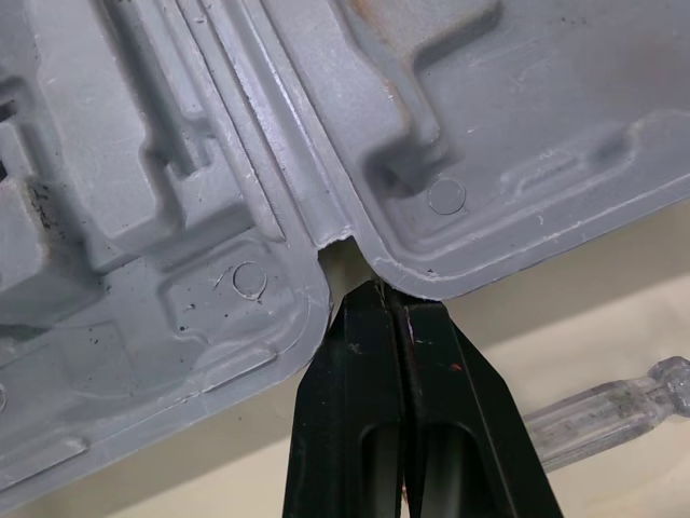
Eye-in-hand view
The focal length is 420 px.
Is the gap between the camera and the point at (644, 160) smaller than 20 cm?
Yes.
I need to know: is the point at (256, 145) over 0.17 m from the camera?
No.
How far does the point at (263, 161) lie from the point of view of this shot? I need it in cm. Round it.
Around 9 cm.
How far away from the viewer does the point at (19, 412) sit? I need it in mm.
Around 107 mm.
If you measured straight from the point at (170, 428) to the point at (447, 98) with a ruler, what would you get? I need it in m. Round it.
Around 0.10 m.
